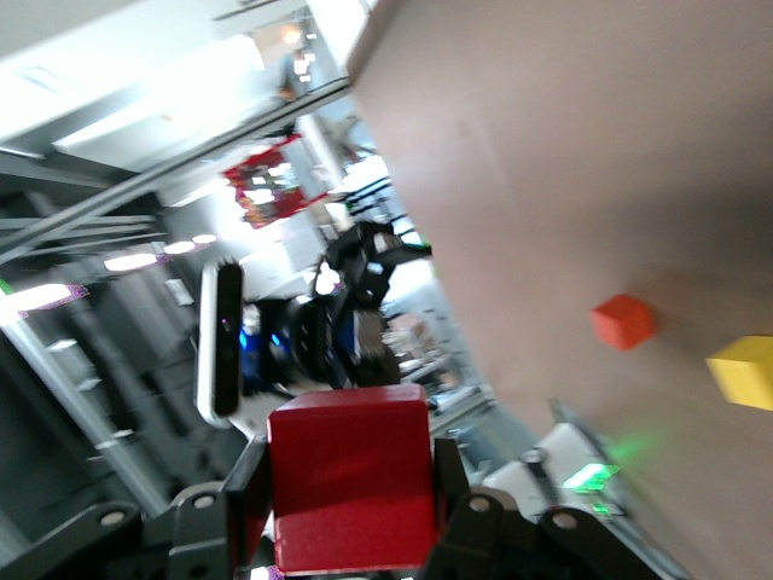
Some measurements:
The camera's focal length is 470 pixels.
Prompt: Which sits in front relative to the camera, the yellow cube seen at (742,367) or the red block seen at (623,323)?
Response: the yellow cube

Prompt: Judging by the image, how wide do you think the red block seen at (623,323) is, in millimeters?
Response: 73 millimeters

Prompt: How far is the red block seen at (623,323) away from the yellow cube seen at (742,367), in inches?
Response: 6.5 inches

